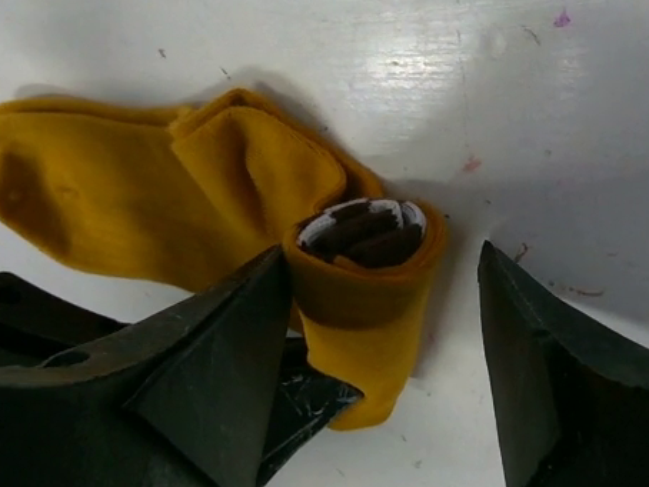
Between the fabric at [169, 194] and the image centre, which has the smaller pixel x-coordinate, the centre or the object? the object
If the robot was trying to centre the fabric at [169, 194], did its aim overshoot to the left? no
